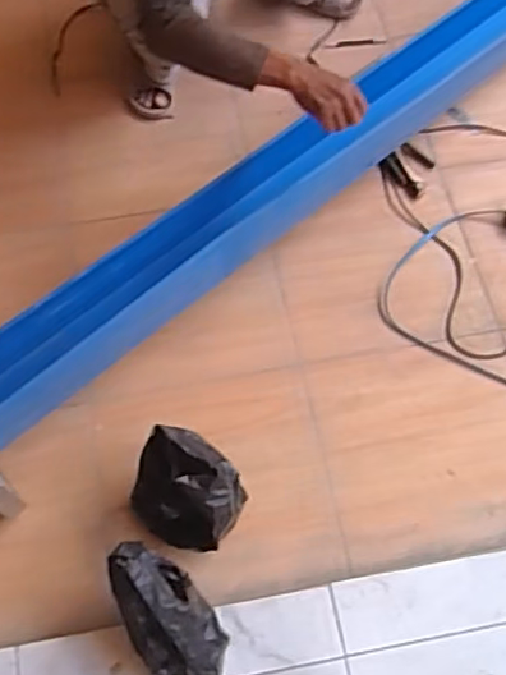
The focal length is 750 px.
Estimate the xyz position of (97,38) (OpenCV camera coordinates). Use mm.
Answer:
(-339, -649, 1639)

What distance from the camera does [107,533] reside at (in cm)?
125.1

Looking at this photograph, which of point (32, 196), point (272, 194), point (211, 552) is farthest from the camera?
point (32, 196)

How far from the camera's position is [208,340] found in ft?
4.544

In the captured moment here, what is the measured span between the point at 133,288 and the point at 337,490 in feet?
1.605

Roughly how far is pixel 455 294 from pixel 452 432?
276 mm

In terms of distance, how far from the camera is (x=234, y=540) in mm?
1223

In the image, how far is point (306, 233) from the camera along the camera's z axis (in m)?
1.482

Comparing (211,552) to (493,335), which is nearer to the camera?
(211,552)

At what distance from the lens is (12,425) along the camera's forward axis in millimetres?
1196

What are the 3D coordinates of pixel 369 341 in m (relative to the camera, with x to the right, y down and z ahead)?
(0.216, 0.009, 1.382)

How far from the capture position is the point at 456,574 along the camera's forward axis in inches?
46.58

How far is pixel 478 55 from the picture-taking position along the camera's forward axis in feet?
4.865

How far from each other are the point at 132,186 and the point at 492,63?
0.771 meters

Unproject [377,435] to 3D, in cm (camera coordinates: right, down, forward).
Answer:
(21.8, 17.2, 131.1)

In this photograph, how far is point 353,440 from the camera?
1.307 metres

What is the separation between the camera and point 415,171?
5.017ft

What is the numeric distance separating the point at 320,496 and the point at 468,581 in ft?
0.886

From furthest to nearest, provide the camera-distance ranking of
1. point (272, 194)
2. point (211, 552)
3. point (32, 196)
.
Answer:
point (32, 196) → point (272, 194) → point (211, 552)

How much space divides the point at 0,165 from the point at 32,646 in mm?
946

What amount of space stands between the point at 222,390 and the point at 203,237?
0.902 ft

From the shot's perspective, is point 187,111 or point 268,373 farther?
point 187,111
